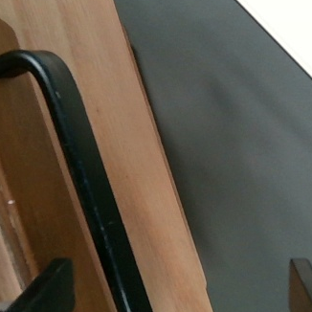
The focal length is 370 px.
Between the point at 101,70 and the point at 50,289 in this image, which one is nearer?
the point at 50,289

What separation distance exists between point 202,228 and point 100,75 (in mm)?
262

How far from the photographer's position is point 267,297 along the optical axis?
1.405 ft

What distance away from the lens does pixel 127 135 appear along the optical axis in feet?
0.859

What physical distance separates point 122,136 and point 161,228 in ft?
0.233

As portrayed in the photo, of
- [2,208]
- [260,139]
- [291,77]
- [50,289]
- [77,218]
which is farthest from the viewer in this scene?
[260,139]

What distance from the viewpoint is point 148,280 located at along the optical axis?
233 mm

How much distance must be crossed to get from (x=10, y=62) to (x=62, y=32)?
0.074 meters

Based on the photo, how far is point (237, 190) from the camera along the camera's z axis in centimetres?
41.2

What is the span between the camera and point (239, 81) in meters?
0.380

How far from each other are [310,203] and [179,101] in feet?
0.596

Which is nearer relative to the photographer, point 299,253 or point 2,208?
point 2,208

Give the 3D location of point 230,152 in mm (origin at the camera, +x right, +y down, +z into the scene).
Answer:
(83, -4, 405)

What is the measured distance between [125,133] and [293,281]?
16.2 cm

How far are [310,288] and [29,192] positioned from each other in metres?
0.120

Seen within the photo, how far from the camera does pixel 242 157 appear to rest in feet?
1.309

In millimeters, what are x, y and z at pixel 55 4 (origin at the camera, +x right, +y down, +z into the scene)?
(-61, -93, 228)

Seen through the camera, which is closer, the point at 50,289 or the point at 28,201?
the point at 50,289

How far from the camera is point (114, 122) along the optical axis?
0.250 meters

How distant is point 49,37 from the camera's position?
215 millimetres

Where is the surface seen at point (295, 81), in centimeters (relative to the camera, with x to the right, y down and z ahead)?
(13.8, -7.5, 34.9)

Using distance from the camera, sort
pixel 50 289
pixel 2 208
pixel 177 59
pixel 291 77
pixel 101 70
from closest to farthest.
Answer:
pixel 50 289, pixel 2 208, pixel 101 70, pixel 291 77, pixel 177 59

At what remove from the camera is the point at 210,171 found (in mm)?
423
